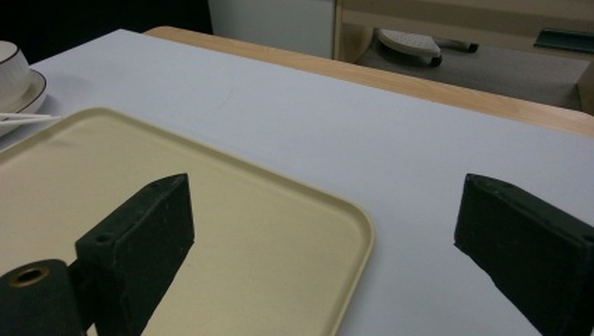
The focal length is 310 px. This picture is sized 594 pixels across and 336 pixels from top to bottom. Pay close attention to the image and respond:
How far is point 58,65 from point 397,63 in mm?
1550

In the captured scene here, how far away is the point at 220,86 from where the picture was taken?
0.42 metres

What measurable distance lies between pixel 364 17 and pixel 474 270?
1.29 meters

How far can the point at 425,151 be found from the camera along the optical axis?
12.47 inches

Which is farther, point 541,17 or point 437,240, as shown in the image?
point 541,17

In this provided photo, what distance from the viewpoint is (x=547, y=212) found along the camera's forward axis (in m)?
0.07

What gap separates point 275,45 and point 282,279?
1523mm

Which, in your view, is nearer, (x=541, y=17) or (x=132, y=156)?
(x=132, y=156)

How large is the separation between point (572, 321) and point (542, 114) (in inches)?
16.80

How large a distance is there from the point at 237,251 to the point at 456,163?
0.746 feet

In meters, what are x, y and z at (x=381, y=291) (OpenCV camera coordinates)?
(0.060, 0.087, 0.213)

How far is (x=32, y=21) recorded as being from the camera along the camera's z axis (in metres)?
0.80

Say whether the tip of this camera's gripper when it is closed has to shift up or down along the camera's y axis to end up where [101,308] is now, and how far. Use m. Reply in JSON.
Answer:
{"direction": "down", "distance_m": 0.021}

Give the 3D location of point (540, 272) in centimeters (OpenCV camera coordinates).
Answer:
(5.8, 2.5, 7.2)

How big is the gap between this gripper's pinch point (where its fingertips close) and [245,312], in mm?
136

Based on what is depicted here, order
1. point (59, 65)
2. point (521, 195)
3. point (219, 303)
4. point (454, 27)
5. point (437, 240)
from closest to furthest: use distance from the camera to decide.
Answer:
point (521, 195) → point (219, 303) → point (437, 240) → point (59, 65) → point (454, 27)

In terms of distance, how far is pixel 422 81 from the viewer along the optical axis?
45.4 cm

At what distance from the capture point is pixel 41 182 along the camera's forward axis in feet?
0.97

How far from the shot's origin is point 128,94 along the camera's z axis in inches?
16.39

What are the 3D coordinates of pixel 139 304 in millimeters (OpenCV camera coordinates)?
(-33, 29, 64)

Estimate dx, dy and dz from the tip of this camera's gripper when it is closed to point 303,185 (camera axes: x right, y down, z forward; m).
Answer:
(-0.003, 0.009, 0.159)

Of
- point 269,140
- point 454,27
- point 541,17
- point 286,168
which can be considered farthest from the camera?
point 454,27

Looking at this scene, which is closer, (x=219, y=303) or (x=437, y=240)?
(x=219, y=303)

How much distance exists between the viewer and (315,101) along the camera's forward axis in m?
0.39

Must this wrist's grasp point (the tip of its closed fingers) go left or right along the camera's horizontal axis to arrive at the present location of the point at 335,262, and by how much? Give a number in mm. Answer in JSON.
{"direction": "right", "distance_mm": 20}

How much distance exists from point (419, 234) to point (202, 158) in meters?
0.22

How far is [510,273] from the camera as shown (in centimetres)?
8.0
